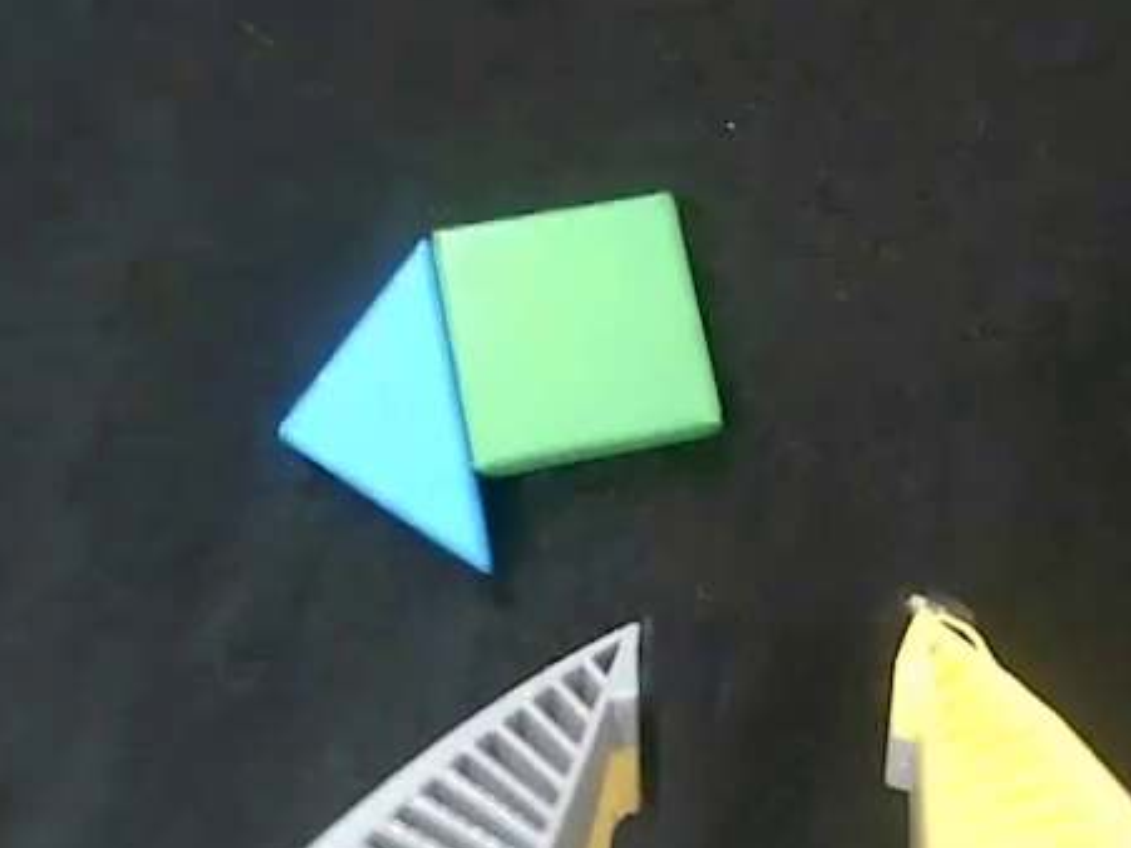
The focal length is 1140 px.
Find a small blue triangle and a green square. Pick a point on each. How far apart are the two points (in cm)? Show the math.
Small blue triangle: at (397, 432), depth ≈ 15.7 cm
Green square: at (573, 332), depth ≈ 16.1 cm
Gap across the image ≈ 2.8 cm
Depth gap = 16.1 - 15.7 = 0.4 cm
Distance = sqrt(gap across the image^2 + depth gap^2) = sqrt(2.8^2 + 0.4^2) = 2.8 cm
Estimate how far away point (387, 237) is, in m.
0.169
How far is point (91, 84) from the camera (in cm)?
16.9
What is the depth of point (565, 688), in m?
0.111
